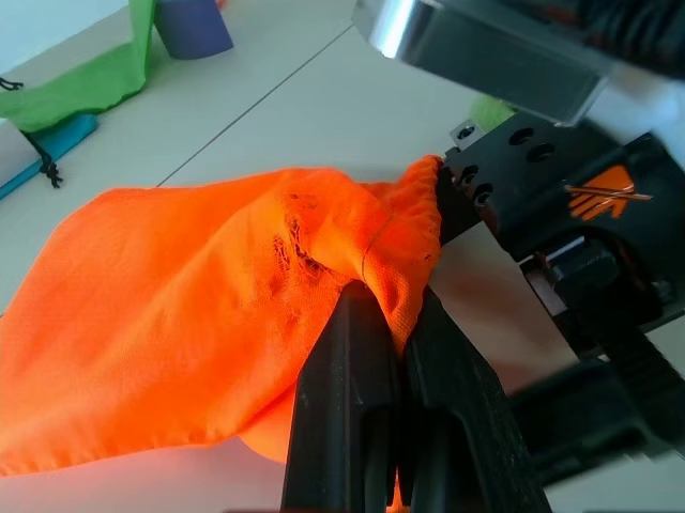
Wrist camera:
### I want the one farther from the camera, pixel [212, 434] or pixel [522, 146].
pixel [212, 434]

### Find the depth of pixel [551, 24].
roughly 66 millimeters

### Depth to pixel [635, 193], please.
roughly 82 millimeters

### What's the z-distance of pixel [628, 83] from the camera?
roughly 71 millimeters

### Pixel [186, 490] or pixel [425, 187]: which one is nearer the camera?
pixel [425, 187]

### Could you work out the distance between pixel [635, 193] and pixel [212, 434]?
roughly 133 millimeters

